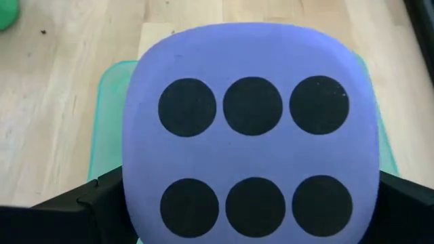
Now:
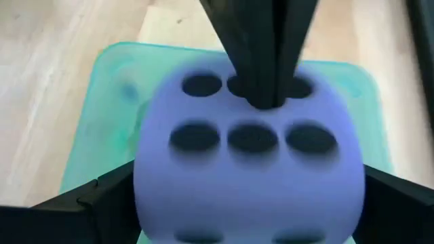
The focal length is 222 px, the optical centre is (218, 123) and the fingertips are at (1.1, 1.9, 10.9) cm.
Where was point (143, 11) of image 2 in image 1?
[139, 29]
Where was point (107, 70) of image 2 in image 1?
[111, 89]
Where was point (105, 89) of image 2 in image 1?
[112, 106]
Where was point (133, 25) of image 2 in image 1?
[132, 43]
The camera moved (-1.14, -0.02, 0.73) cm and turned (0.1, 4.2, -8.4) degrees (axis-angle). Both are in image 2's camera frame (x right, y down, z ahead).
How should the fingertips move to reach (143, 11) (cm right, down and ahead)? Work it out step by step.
Same point in image 1: (139, 29)
Lens distortion: small
With the camera's turn undone = (139, 29) rotated by (-0.1, -4.2, 8.4) degrees = (135, 15)
Disparity in x = 135 − 143 = -8 px, too small to triangulate
Depth ≈ 25.6 cm
Right of the camera = (x − centre x) × depth / focal length = (143 − 218) × 25.6 / 222 = -8.6 cm
Down from the camera = (y − centre y) × depth / focal length = (11 − 123) × 25.6 / 222 = -12.9 cm
Offset = (right, down, depth) − fingertips = (-8.6, -12.9, 25.6) − (1.1, 1.9, 10.9) = (-9.7, -14.8, 14.7) cm
Between the fingers? no
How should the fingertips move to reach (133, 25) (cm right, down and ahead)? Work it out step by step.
Same point in image 1: (132, 43)
Lens distortion: small
With the camera's turn undone = (132, 43) rotated by (-0.1, -4.2, 8.4) degrees = (126, 28)
Disparity in x = 126 − 133 = -7 px, too small to triangulate
Depth ≈ 24.8 cm
Right of the camera ≈ -9.5 cm
Down from the camera ≈ -11.1 cm
Offset = (right, down, depth) − fingertips = (-9.5, -11.1, 24.8) − (1.1, 1.9, 10.9) = (-10.6, -13.0, 13.9) cm
Between the fingers? no
